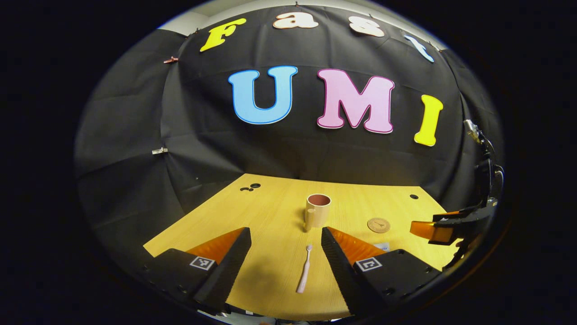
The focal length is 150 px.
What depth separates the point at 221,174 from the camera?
2.426ft

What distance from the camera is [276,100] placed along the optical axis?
0.55 meters

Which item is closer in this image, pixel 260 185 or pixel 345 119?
pixel 345 119

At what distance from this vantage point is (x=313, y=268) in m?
0.25

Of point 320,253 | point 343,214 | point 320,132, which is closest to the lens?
point 320,253

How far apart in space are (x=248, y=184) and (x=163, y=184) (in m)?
0.52

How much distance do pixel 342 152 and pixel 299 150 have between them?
0.20 metres

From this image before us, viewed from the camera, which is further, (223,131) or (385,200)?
(223,131)

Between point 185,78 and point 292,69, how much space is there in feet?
2.06

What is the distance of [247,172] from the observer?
784 millimetres

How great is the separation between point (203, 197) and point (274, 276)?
2.271 ft

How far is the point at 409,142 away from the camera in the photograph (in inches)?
19.28

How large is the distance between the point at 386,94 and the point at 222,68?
755 mm

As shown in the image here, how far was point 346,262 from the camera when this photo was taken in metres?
0.08

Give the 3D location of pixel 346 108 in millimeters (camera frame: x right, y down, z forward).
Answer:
(239, -266, 506)

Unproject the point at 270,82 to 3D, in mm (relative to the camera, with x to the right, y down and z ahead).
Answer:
(-70, -399, 511)

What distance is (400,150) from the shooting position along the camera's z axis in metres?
0.52

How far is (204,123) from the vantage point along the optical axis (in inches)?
25.25

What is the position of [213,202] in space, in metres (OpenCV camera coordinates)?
(-0.289, 0.160, 0.501)

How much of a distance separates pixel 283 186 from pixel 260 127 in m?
0.33

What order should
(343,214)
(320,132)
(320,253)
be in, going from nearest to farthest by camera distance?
(320,253)
(343,214)
(320,132)

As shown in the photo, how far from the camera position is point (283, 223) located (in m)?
0.42

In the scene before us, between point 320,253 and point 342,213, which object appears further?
point 342,213
